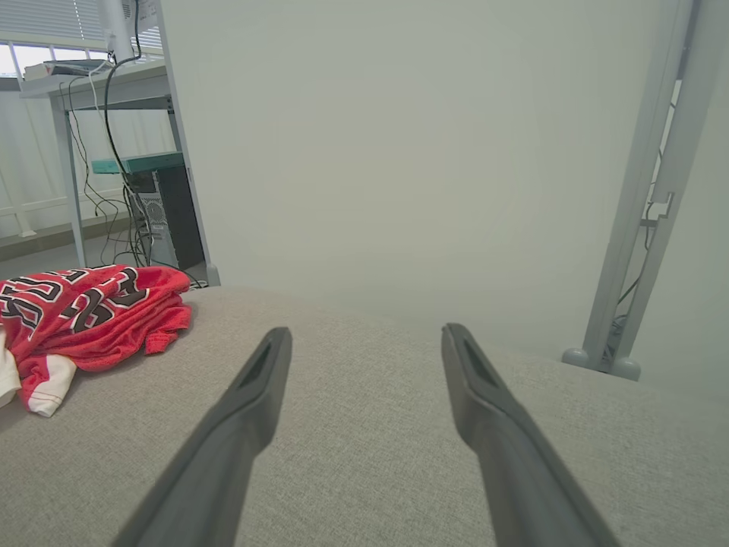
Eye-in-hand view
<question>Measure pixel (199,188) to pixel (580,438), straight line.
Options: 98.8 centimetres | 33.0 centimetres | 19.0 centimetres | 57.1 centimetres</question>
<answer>98.8 centimetres</answer>
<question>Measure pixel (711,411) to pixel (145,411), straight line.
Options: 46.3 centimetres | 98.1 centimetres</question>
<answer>46.3 centimetres</answer>
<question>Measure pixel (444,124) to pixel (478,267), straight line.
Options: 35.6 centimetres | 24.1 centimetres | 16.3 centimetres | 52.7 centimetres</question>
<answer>24.1 centimetres</answer>
